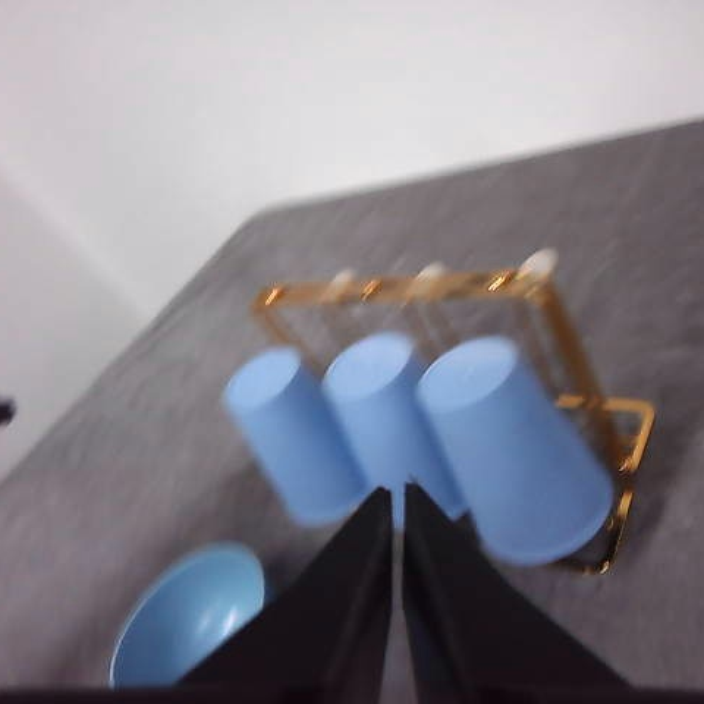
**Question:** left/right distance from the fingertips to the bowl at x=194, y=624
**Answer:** Maybe 14.6 cm left.

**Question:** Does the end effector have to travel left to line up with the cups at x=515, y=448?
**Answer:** no

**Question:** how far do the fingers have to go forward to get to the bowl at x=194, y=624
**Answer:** 27.4 cm more.

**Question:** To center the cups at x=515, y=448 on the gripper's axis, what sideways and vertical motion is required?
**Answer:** It's 6.0 cm right and 9.4 cm down.

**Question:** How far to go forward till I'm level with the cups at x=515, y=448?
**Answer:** The cups at x=515, y=448: 18.7 cm.

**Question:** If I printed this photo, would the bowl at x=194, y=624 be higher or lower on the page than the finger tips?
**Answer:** The bowl at x=194, y=624 is lower in the photo.

